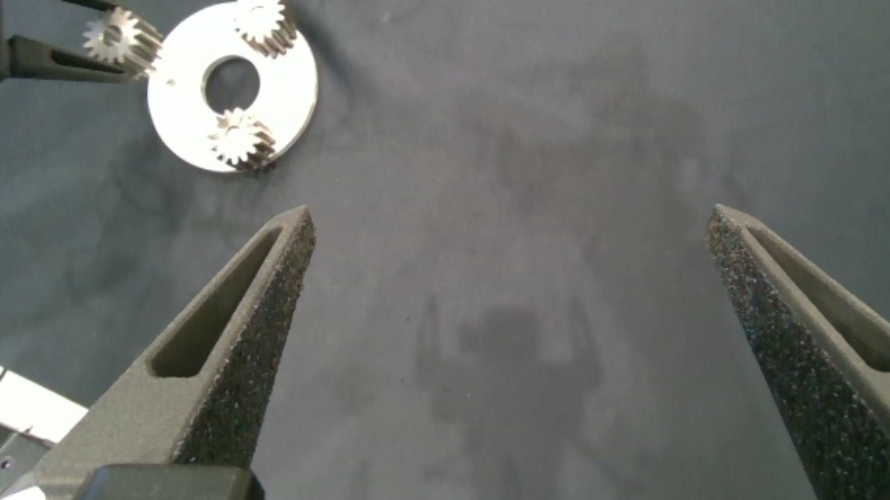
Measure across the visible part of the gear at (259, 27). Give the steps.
Actual span ≈ 3.8 cm
Edges: (246, 41), (282, 4)
Apparent span = √((282 - 246)² + (41 - 4)²) = 52 px
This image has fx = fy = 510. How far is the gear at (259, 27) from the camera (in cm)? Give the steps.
Distance = focal length × actual span / apparent span = 510 × 3.8 / 52 = 37.3 cm
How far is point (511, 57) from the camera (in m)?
0.391
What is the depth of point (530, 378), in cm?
36.9
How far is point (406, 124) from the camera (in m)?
0.393
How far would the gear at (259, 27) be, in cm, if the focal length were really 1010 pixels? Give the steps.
Distance = focal length × actual span / apparent span = 1010 × 3.8 / 52 = 73.8 cm
